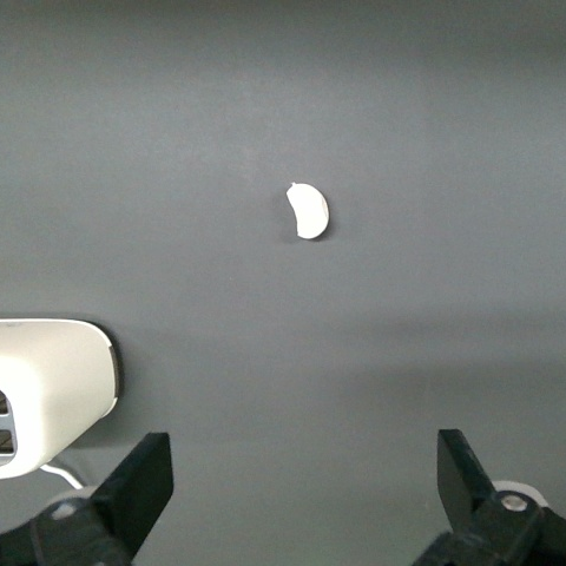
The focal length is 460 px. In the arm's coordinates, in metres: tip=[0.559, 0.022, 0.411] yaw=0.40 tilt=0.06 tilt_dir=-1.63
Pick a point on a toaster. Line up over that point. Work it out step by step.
Toaster: pixel (25, 389)
Going straight down, the gripper lands at: (335, 290)
Error right in the image ≈ -0.295 m
Error up in the image ≈ -0.069 m
Image right, in the arm's axes = (cos(yaw), sin(yaw)) = (cos(0.40), sin(0.40)) = (0.921, 0.389)
Image up, in the arm's axes = (-sin(yaw), cos(yaw)) = (-0.389, 0.921)
Move = error right × image right + error up × image up = -0.295 × (0.921, 0.389) + (-0.069) × (-0.389, 0.921) = (-0.245, -0.178) m
Target = tip + move = (0.559, 0.022) + (-0.245, -0.178) = (0.314, -0.156) m
Distance to move = √((-0.245)² + (-0.178)²) = 0.303 m
Lined up already (within 0.02 m)? 0.303 ≥ 0.02, so no
